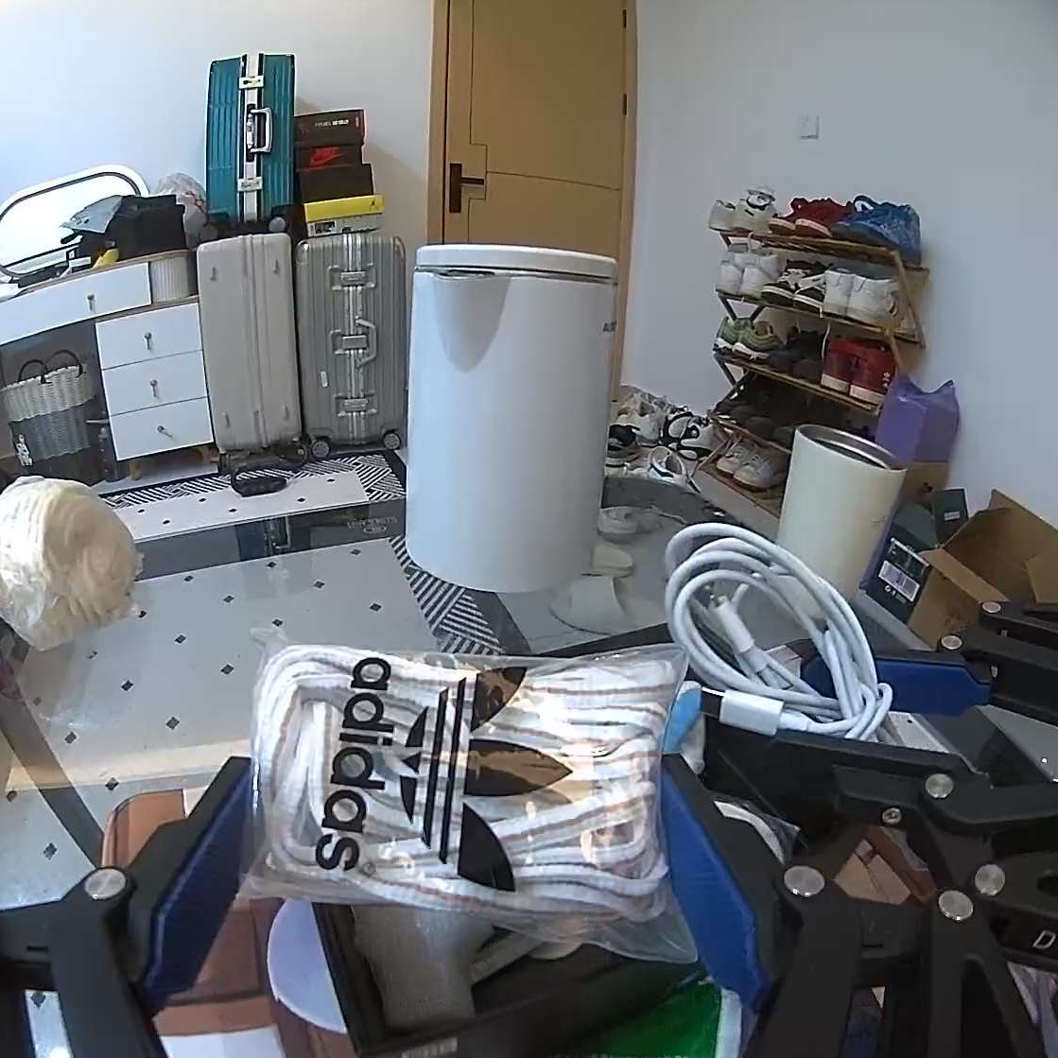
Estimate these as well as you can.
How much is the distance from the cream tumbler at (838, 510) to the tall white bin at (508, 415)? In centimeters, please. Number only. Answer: 22
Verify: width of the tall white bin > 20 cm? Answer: no
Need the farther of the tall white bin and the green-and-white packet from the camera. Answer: tall white bin
